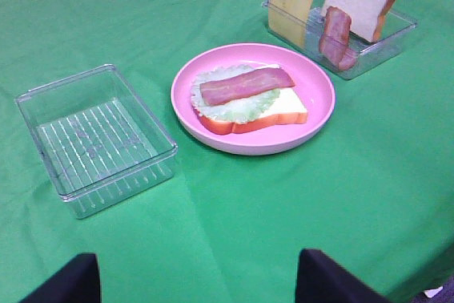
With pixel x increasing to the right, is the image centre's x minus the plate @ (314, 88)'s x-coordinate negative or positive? negative
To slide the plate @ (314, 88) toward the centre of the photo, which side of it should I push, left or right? right
